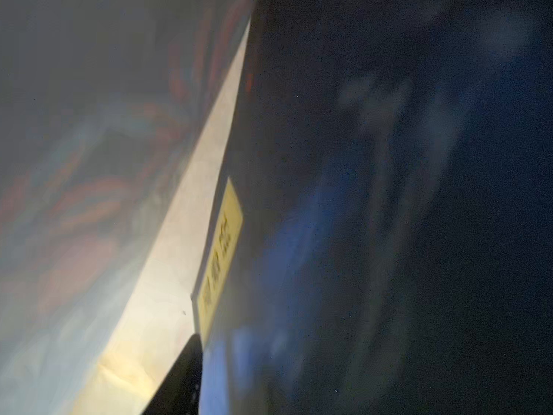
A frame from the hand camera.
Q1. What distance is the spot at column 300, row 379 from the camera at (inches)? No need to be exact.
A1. I'd say 3 in.

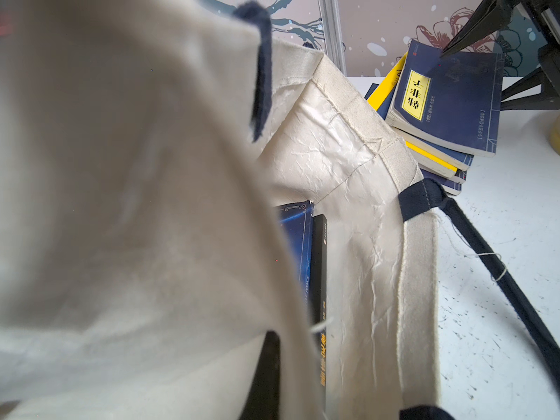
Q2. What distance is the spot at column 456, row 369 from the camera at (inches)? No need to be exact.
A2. I'd say 8 in.

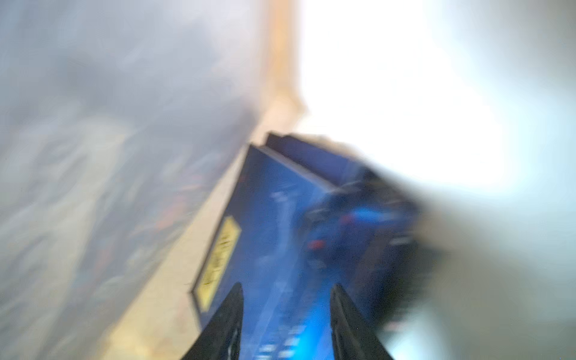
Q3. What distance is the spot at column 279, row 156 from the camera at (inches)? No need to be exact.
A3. I'd say 7 in.

